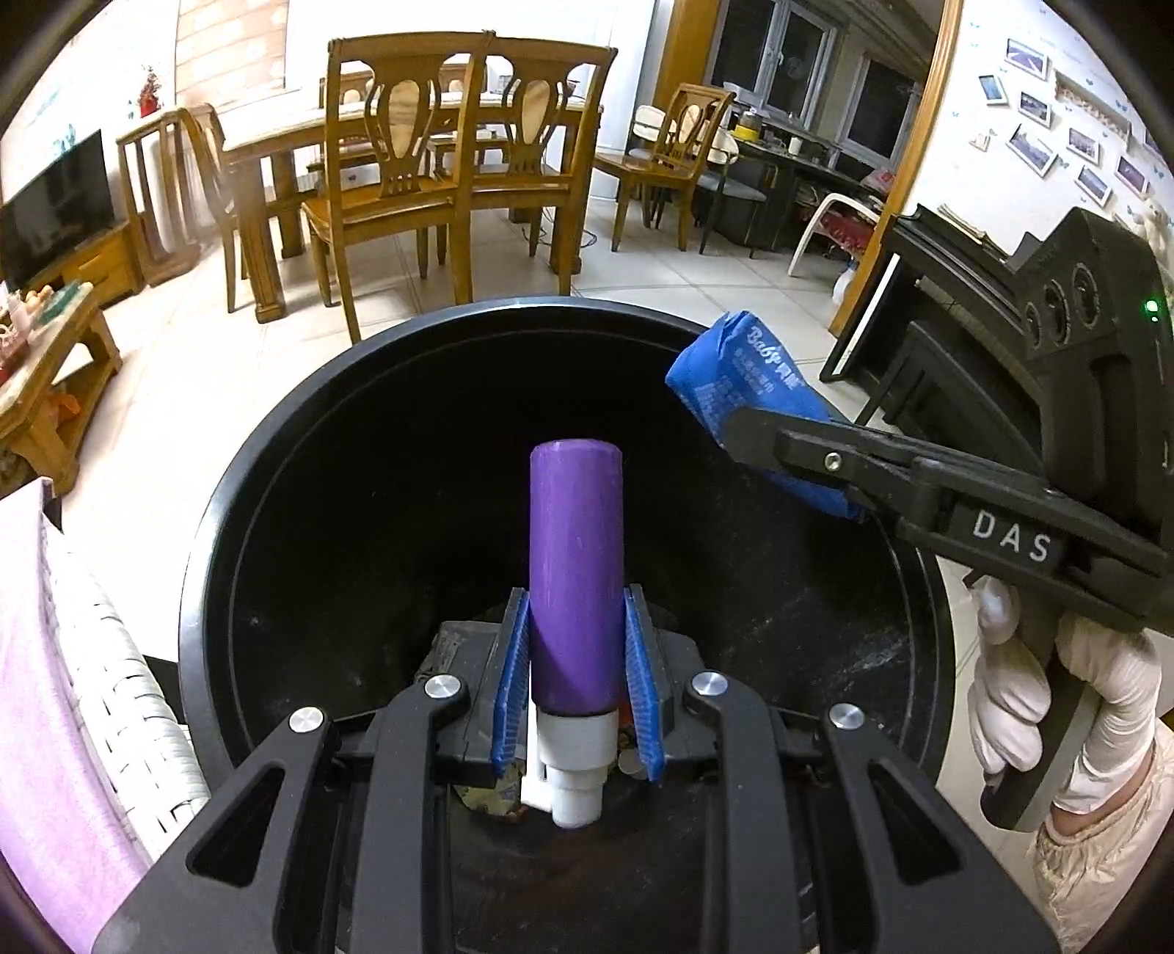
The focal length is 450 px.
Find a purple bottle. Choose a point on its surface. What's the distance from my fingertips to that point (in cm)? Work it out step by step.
Where the fingertips would meet: at (575, 612), depth ≈ 13.1 cm
Purple bottle: at (577, 478), depth ≈ 11.5 cm
Forward = object depth - fingertip depth = 11.5 - 13.1 = -1.6 cm
Right of the fingertips ≈ 0.0 cm
Down from the fingertips ≈ -3.9 cm
Distance = √(forward² + right² + down²) = √((-1.6)² + 0.0² + (-3.9)²) = 4.2 cm
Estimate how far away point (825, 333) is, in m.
1.917
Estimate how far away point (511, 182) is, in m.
1.209
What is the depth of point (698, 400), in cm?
14.9
